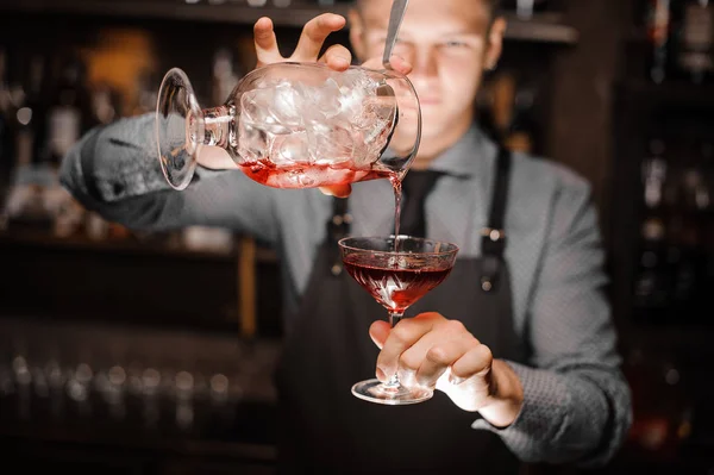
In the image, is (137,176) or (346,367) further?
(346,367)

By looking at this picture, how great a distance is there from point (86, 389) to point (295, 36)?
4.94 ft

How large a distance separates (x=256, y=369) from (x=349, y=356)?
1390mm

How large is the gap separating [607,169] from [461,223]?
112 centimetres

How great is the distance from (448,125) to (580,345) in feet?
1.72

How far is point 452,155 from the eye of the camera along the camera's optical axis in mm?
1648

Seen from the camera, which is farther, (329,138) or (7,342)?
(7,342)

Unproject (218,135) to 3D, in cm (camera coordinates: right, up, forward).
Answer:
(-18, 14, 98)

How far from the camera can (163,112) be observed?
968 mm

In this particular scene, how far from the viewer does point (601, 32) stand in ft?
8.27

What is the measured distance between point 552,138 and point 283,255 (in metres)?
1.27

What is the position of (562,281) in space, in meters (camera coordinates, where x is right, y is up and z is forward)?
(0.43, -0.09, 1.57)

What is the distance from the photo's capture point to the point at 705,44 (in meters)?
2.57

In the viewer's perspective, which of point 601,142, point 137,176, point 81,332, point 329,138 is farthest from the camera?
point 81,332

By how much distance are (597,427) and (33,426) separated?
200 cm

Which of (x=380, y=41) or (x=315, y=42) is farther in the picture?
(x=380, y=41)

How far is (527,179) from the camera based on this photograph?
169 cm

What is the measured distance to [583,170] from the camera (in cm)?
255

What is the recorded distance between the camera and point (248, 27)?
2627 mm

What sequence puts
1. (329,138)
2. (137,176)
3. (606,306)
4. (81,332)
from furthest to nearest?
1. (81,332)
2. (606,306)
3. (137,176)
4. (329,138)

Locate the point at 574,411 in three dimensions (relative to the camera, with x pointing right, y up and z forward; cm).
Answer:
(39, -31, 133)

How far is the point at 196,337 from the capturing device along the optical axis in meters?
3.02

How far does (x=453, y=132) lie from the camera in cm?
164
